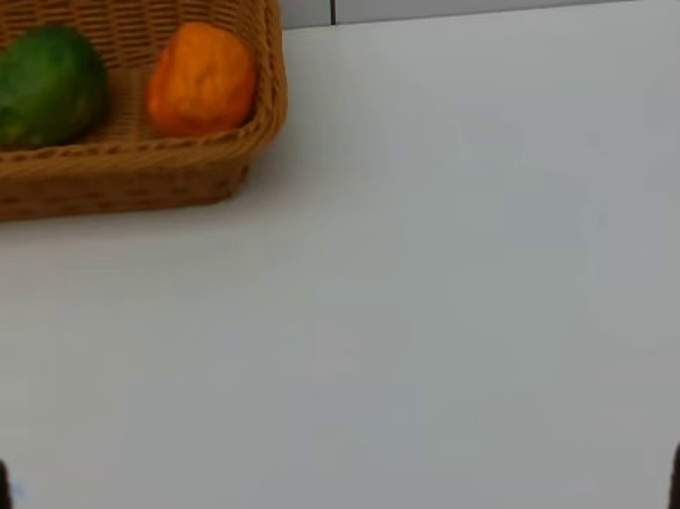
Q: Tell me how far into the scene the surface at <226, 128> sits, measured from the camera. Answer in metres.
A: It's roughly 0.523m from the lens.
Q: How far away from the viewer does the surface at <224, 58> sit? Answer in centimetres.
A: It's roughly 51.7cm from the lens.
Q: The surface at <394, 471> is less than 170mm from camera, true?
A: no
